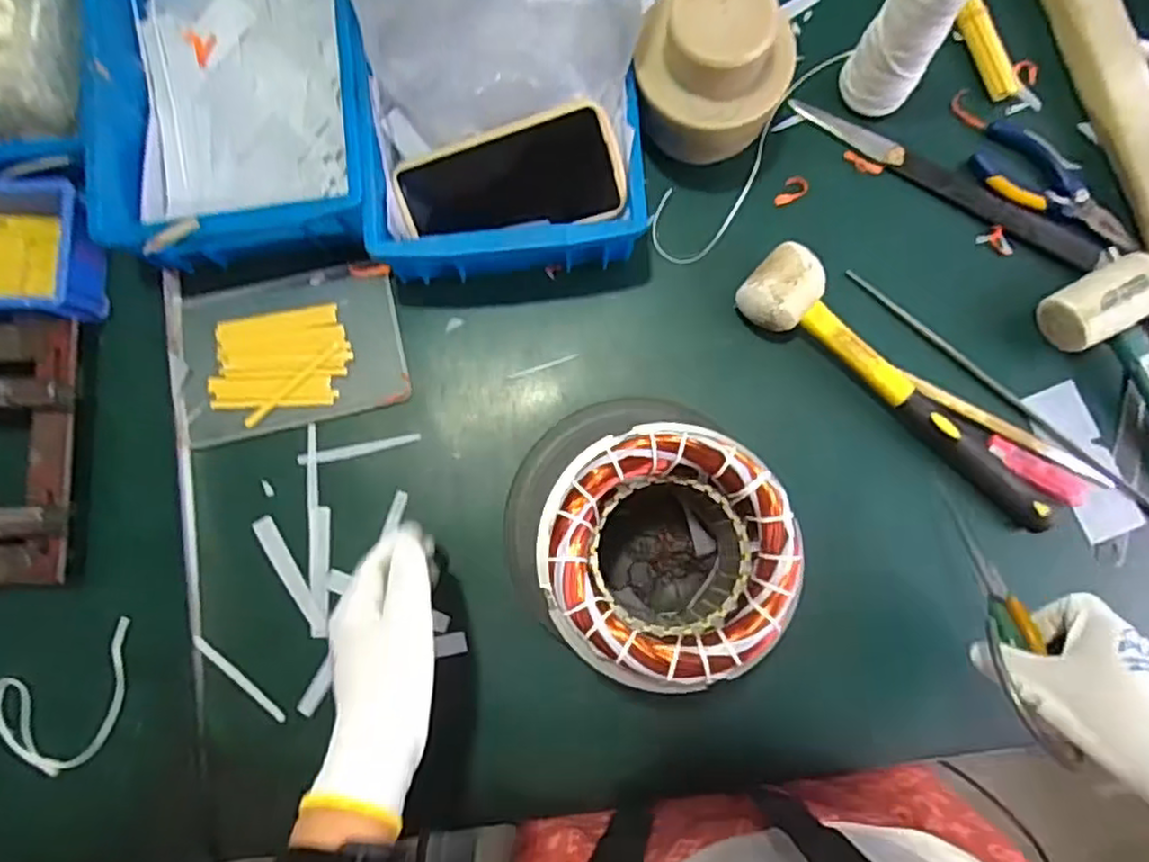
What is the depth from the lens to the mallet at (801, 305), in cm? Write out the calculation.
Edges: (766, 255), (1042, 532)
True span across the view ≈ 29.1 cm
Span in pixels = √((1042 - 766)² + (532 - 255)²) = 391 px
Focal length ≈ 710 px
Distance from the camera = focal length · true span / span in pixels = 710 · 29.1 / 391 = 52.8 cm
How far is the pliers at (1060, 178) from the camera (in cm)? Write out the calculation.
Edges: (983, 127), (1137, 248)
True span across the view ≈ 15.4 cm
Span in pixels = √((1137 - 983)² + (248 - 127)²) = 196 px
Distance from the camera = focal length · true span / span in pixels = 710 · 15.4 / 196 = 55.8 cm
